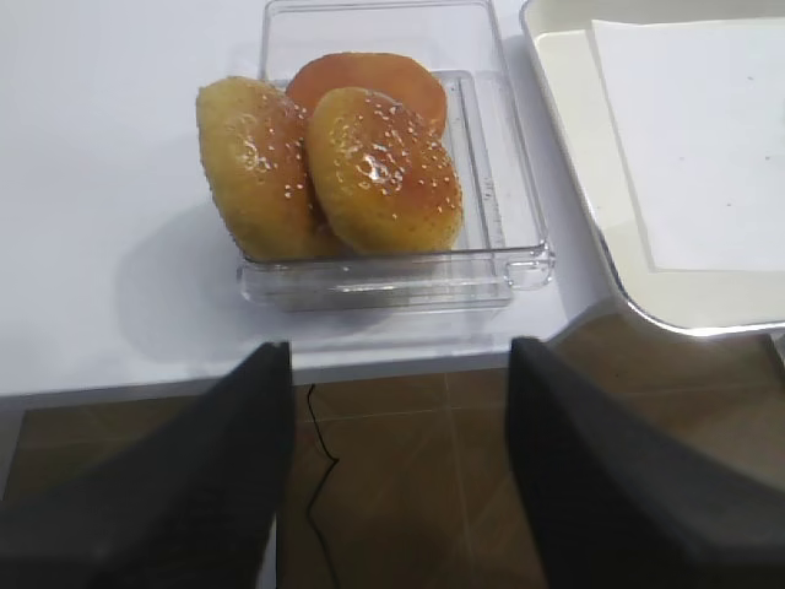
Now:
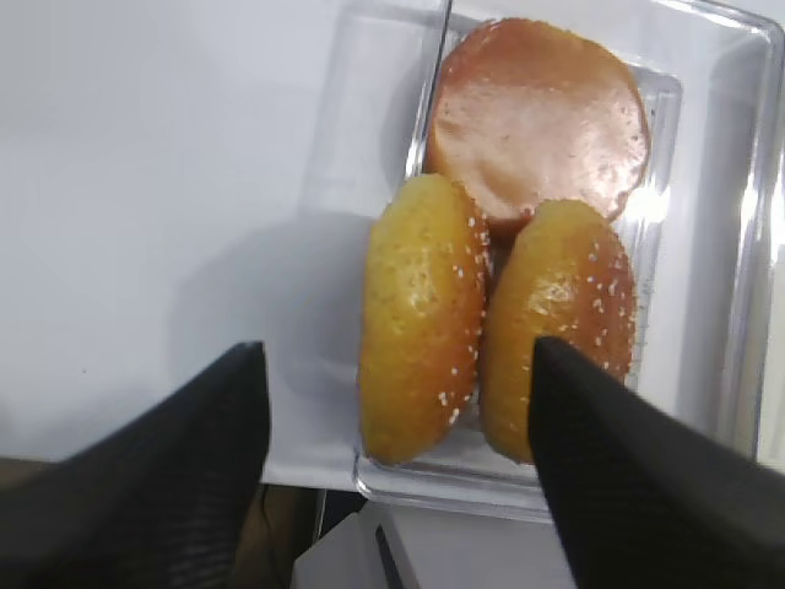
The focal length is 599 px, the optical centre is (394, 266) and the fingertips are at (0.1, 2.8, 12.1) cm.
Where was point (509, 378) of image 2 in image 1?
[329, 178]
